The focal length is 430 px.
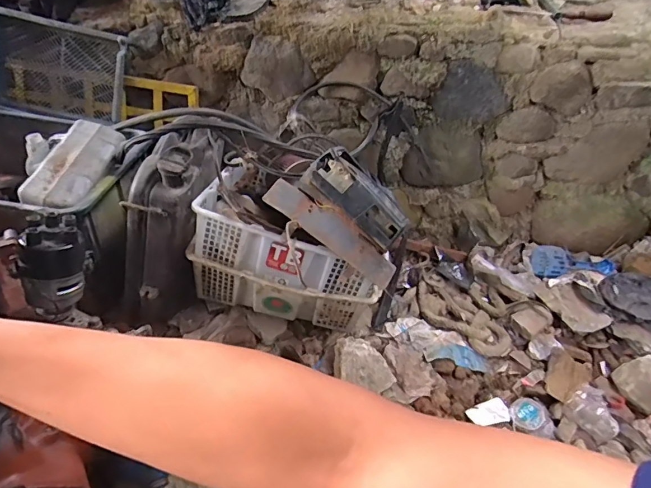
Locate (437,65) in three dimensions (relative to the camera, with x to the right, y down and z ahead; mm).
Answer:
(302, -482, 1153)

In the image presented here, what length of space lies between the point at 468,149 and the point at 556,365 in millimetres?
635

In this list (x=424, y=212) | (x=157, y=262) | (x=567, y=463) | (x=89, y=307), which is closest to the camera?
(x=567, y=463)

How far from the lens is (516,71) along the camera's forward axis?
1116 mm

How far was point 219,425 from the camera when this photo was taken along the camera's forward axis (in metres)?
0.24

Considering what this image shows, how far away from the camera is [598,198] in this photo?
1.28 m

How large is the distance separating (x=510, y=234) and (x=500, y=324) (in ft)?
1.15

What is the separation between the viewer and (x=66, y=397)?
0.24 meters

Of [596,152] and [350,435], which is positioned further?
[596,152]

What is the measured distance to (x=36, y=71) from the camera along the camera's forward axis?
4.079ft

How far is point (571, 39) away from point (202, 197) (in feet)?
3.27

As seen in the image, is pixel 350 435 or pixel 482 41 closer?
pixel 350 435

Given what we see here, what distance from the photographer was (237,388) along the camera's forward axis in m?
0.24

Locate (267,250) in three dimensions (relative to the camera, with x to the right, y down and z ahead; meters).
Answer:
(-0.134, 0.016, 1.016)

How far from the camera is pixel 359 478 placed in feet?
0.74

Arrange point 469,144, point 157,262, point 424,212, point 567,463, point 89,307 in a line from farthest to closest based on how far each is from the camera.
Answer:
point 424,212, point 469,144, point 89,307, point 157,262, point 567,463

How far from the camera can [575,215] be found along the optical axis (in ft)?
4.27

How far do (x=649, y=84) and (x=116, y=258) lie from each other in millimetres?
1410

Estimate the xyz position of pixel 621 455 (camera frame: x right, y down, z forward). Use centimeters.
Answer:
(63.2, 45.1, 93.1)

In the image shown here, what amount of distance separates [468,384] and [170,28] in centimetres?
123.5

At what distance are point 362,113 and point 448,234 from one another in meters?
0.49

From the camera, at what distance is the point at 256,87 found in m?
1.24

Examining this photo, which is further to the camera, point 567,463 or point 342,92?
point 342,92
